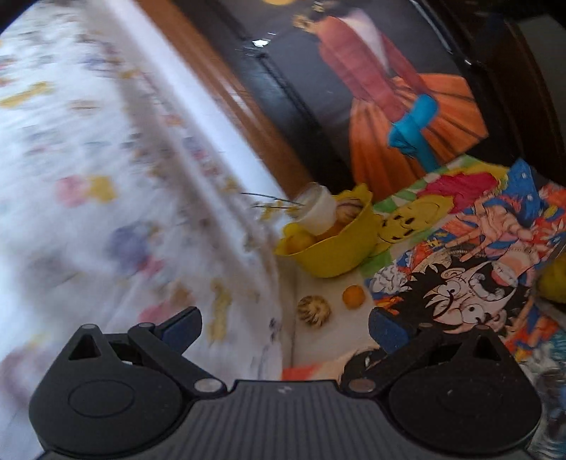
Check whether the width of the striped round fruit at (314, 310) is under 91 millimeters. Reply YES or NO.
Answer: YES
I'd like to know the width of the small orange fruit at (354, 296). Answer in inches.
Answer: 1.4 inches
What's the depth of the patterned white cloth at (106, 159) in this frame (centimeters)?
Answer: 18.9 centimeters
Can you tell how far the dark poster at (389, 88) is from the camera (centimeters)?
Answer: 67.9 centimeters
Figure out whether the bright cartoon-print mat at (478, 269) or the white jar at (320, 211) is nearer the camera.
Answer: the bright cartoon-print mat
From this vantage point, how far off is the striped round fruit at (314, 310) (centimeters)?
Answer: 38.5 centimeters
